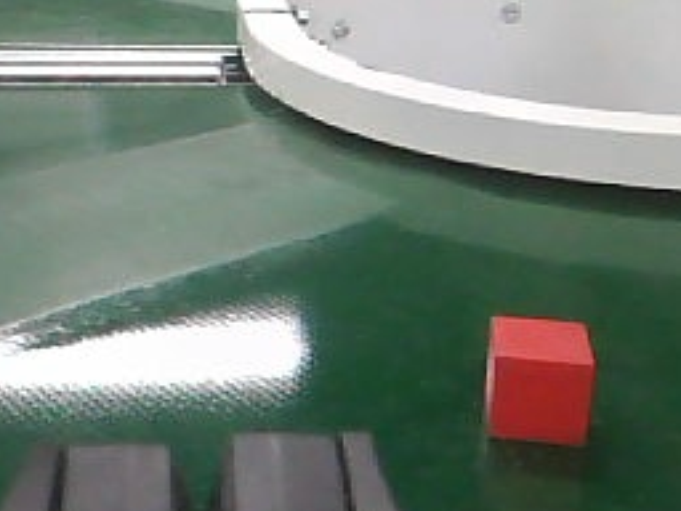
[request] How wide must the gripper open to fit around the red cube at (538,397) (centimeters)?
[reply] approx. 3.7 cm
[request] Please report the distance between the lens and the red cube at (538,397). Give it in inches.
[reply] approx. 18.8 in
